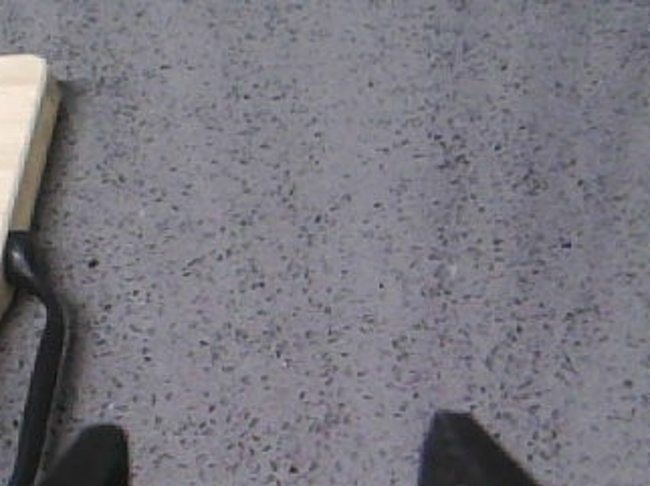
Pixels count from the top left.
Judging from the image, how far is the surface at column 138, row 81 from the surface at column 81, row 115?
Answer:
about 2.6 cm
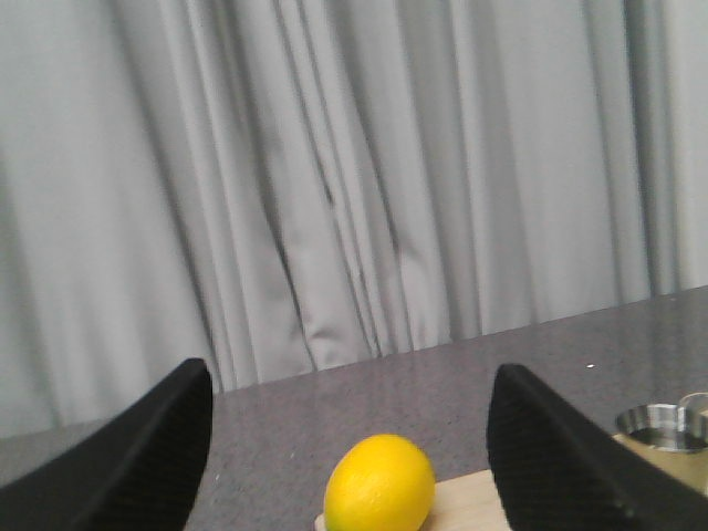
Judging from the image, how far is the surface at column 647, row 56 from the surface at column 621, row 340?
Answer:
about 44.3 cm
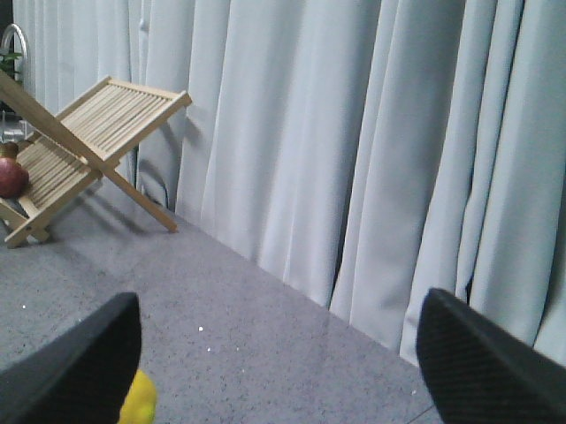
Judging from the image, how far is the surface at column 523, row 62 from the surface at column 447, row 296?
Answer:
about 40.3 cm
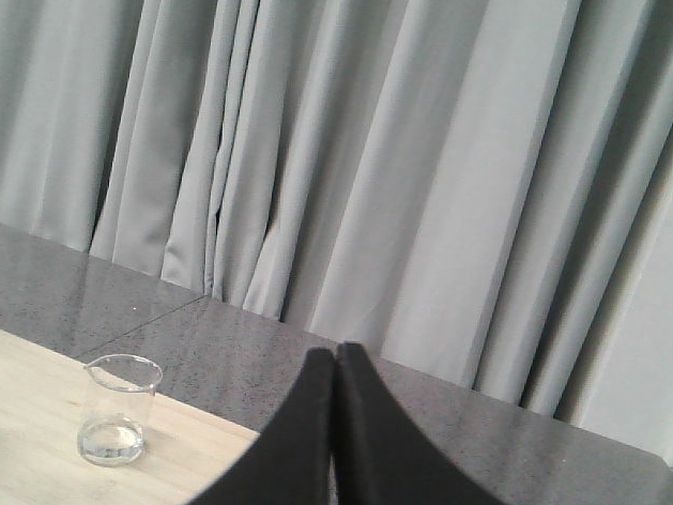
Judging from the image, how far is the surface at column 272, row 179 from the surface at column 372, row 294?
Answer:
about 23.0 cm
